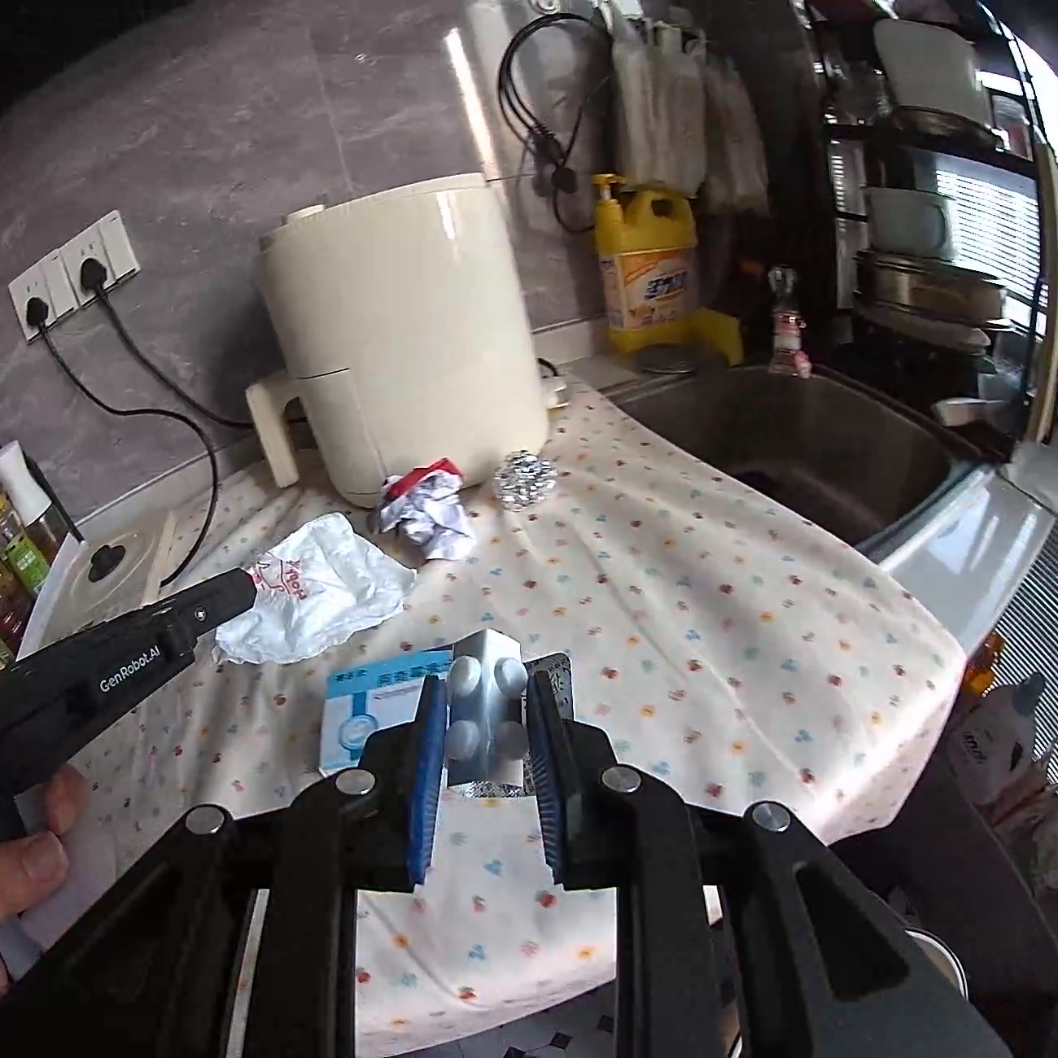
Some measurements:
Horizontally, relative to the silver blister pack, is the steel sink seen at (808, 456) left or right in the picture?
A. right
B. left
A. right
hey, quick one: if someone slid the foil ball over to the silver blister pack, would it be getting closer to the camera or farther from it?
A. farther
B. closer
B. closer
From the camera's view, compared with the foil ball, is the steel sink seen at (808, 456) right or left?
A. right
B. left
A. right
To put the yellow soap bottle at the silver blister pack, which way in the frame must it move? Choose up or down.
A. up
B. down
B. down
Is the width of the foil ball larger than 7 centimetres?
A. Yes
B. No
B. No
